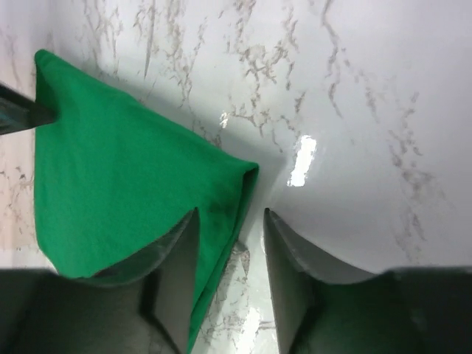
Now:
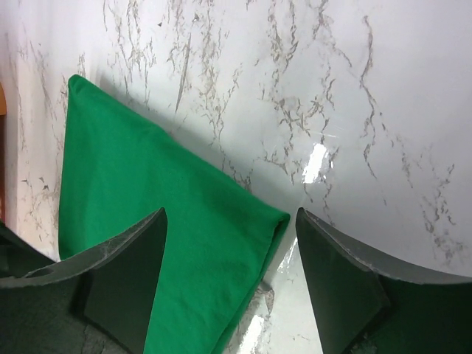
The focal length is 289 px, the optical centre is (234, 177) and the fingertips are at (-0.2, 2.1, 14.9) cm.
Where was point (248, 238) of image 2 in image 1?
[218, 192]
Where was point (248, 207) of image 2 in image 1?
[218, 163]
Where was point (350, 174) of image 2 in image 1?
[317, 117]
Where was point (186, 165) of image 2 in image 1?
[152, 125]
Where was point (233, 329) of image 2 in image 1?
[210, 295]
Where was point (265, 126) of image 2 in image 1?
[232, 80]
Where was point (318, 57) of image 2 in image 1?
[280, 0]
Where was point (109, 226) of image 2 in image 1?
[83, 202]
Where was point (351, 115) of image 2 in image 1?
[315, 55]
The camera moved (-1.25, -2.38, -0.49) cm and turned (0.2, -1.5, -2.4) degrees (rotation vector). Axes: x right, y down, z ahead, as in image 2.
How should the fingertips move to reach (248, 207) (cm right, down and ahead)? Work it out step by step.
Match in image 1: (218, 163)
Lens distortion: small
Without the rotation = (218, 163) rotated by (-0.2, 1.5, 2.4) degrees = (226, 164)
Shift in y = 164 - 207 = -43 px
Pixels from centre = 164 - 177 = -13 px
Depth = (focal length × move down - pixels from centre × move ahead) / shift = (289 × (-2.38) - (-13) × (-0.49)) / (-43) = (-687.82 - 6.37) / (-43) = -694.19 / (-43) = 16.1 cm
Right of the camera = (x - centre x) × depth / focal length = (248 - 234) × 16.1 / 289 = 0.8 cm
Down from the camera = (y - centre y) × depth / focal length = (207 - 177) × 16.1 / 289 = 1.7 cm
Offset = (right, down, depth) - fingertips = (0.8, 1.7, 16.1) - (-0.2, 2.1, 14.9) = (1.0, -0.4, 1.2) cm
Between the fingers? maybe
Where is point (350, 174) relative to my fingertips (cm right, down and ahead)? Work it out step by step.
Match in image 1: (317, 117)
Lens distortion: small
Without the rotation = (317, 117) rotated by (-0.2, 1.5, 2.4) degrees = (328, 121)
Shift in y = 121 - 174 = -53 px
Pixels from centre = 121 - 177 = -56 px
Depth = (focal length × move down - pixels from centre × move ahead) / shift = (289 × (-2.38) - (-56) × (-0.49)) / (-53) = (-687.82 - 27.44) / (-53) = -715.26 / (-53) = 13.5 cm
Right of the camera = (x - centre x) × depth / focal length = (350 - 234) × 13.5 / 289 = 5.4 cm
Down from the camera = (y - centre y) × depth / focal length = (174 - 177) × 13.5 / 289 = -0.1 cm
Offset = (right, down, depth) - fingertips = (5.4, -0.1, 13.5) - (-0.2, 2.1, 14.9) = (5.6, -2.2, -1.4) cm
Between the fingers? no
